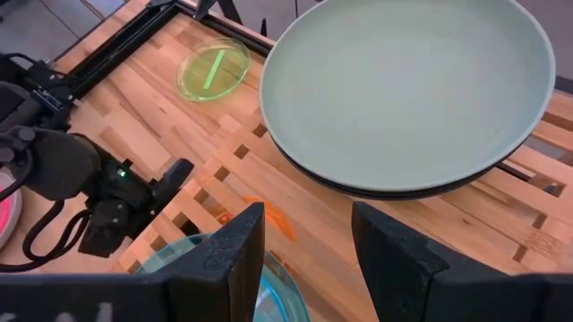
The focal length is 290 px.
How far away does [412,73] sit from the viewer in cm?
23.2

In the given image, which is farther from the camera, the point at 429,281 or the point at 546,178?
the point at 546,178

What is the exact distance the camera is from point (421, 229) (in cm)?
20.7

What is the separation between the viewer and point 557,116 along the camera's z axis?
0.219m

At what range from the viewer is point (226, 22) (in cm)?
61.1

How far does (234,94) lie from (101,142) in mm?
277

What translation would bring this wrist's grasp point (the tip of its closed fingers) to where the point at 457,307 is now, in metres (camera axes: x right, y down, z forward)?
(0.021, 0.008, -0.056)

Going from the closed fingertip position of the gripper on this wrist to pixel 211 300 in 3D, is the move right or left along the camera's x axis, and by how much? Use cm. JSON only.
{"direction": "left", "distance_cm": 2.3}

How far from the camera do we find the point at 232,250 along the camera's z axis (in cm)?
6.7

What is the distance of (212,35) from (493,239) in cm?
61.7

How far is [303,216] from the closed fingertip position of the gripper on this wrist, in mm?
125

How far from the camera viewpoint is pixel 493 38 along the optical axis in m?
0.207

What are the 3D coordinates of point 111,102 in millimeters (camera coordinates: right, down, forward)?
(-362, -128, 605)

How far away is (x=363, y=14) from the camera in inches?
9.86

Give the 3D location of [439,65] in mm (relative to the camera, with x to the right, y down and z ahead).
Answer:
(122, -77, 228)

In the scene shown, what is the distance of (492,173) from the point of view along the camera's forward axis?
0.213 m

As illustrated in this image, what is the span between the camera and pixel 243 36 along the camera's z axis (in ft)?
1.912

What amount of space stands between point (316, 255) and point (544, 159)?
0.179 metres

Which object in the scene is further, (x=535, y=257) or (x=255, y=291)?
(x=535, y=257)

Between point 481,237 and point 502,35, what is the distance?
0.143m

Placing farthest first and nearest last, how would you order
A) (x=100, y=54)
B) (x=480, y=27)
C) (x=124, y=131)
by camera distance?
1. (x=100, y=54)
2. (x=124, y=131)
3. (x=480, y=27)

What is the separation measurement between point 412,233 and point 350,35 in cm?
22.1

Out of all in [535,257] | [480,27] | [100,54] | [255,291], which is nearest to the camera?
[255,291]

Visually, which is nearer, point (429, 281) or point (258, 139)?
point (429, 281)

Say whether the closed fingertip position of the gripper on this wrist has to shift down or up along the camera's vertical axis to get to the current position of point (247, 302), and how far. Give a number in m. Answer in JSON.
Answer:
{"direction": "down", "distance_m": 0.018}

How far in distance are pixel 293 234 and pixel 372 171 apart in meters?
0.082

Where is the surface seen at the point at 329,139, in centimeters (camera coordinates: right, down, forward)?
(3.3, -1.7, 21.5)
